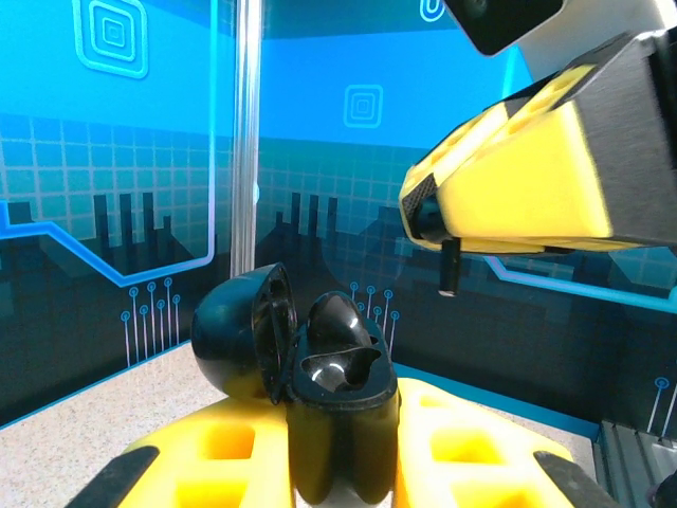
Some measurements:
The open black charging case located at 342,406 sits 0.065 m from the camera.
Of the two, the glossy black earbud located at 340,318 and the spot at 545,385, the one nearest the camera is the glossy black earbud located at 340,318.
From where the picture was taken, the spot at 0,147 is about 0.509 m away.
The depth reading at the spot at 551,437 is 0.601 m.
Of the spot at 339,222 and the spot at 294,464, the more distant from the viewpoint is the spot at 339,222.
